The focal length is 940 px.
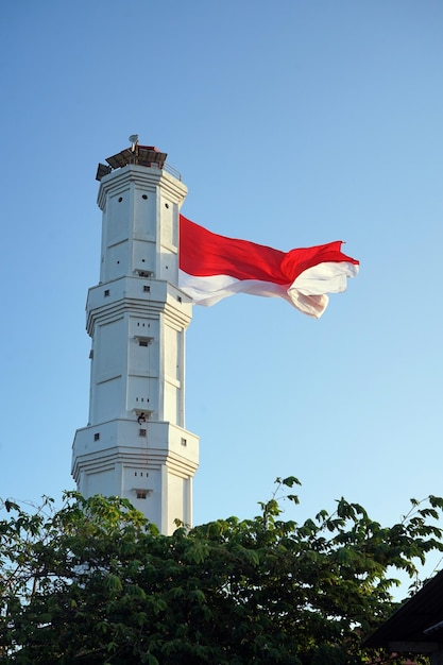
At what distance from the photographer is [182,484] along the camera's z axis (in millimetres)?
38812

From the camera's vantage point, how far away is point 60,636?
733 inches

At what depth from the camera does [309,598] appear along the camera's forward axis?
63.8 ft

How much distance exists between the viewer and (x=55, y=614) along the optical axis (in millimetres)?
19016

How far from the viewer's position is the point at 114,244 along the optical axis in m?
42.5

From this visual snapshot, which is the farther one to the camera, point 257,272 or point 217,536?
point 257,272

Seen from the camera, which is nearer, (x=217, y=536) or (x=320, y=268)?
(x=217, y=536)

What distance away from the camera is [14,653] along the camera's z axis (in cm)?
1880

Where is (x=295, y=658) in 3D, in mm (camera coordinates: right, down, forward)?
(1379, 6036, 17438)

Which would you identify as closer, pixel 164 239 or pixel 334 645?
pixel 334 645

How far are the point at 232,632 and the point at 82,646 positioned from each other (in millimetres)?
3030

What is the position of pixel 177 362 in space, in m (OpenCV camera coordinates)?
(-1.90, 1.32, 40.97)

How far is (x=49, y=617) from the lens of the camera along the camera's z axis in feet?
59.9

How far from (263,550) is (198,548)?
1604 millimetres

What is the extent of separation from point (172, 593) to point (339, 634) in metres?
3.46

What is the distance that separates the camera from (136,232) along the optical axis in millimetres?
42156

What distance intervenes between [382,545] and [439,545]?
1219 mm

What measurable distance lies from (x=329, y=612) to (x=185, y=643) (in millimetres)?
3471

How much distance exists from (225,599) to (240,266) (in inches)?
806

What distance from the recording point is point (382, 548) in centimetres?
1978

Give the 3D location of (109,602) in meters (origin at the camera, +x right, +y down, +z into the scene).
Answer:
(-2.12, 5.14, 17.89)
